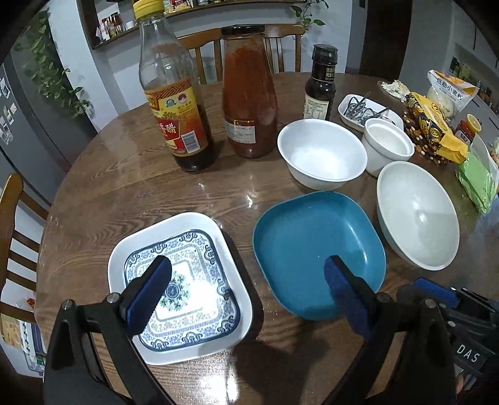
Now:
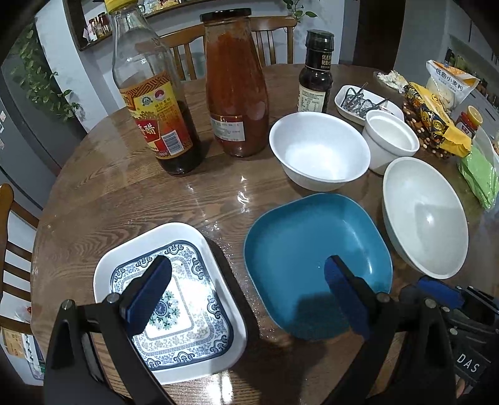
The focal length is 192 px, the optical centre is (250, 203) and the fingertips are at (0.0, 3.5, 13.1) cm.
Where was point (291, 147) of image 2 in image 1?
[296, 150]
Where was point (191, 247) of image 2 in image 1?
[204, 235]
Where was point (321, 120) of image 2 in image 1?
[324, 127]
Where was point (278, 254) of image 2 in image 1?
[283, 244]
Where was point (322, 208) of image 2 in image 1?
[323, 205]
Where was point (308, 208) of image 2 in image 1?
[310, 205]
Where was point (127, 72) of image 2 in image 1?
[151, 75]
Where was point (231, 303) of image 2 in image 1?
[239, 287]
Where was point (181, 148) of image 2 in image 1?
[198, 147]
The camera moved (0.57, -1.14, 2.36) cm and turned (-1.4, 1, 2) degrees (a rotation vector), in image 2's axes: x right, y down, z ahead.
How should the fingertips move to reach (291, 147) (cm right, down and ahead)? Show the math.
Same point in image 1: (296, 150)
Lens distortion: small
Without the rotation = (296, 150) rotated by (1.4, -1, -2) degrees = (291, 144)
Disparity in y = 144 - 147 = -3 px, too small to triangulate
Estimated depth ≈ 23.7 cm
Right of the camera ≈ 5.3 cm
Down from the camera ≈ -7.3 cm
From the fingertips = (right, down, depth) - fingertips = (5.3, -7.3, 23.7) - (0.0, 3.5, 13.1) = (5.3, -10.8, 10.6) cm
If I closed now, would that point be between the fingertips? no
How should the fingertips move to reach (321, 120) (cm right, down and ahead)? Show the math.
Same point in image 1: (324, 127)
Lens distortion: too large to triangulate
Estimated depth ≈ 22.0 cm
Right of the camera ≈ 9.2 cm
Down from the camera ≈ -10.8 cm
From the fingertips = (right, down, depth) - fingertips = (9.2, -10.8, 22.0) - (0.0, 3.5, 13.1) = (9.2, -14.3, 8.9) cm
If I closed now, would that point be between the fingertips? no
